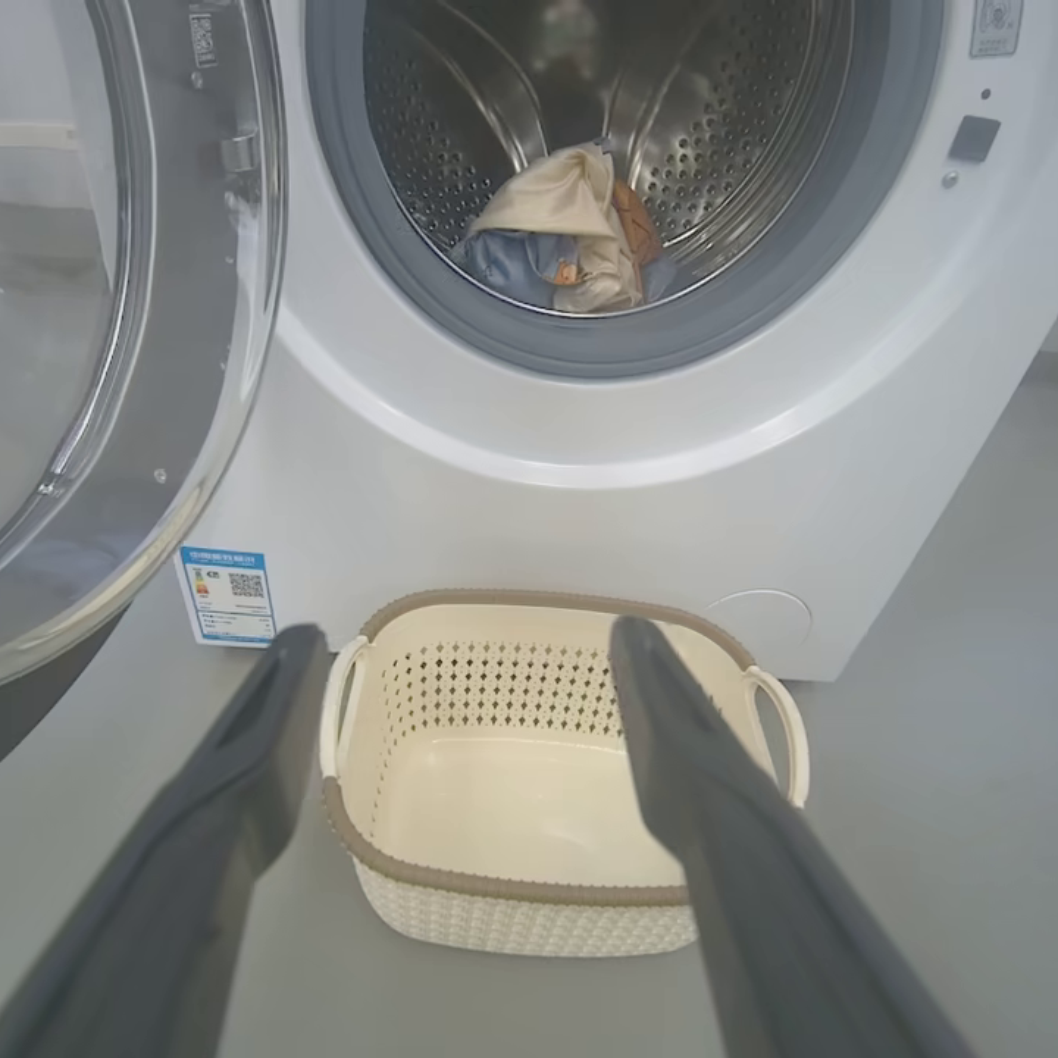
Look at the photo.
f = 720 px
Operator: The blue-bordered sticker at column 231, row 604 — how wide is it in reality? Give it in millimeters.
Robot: 67 mm
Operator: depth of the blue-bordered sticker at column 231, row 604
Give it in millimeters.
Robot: 577 mm
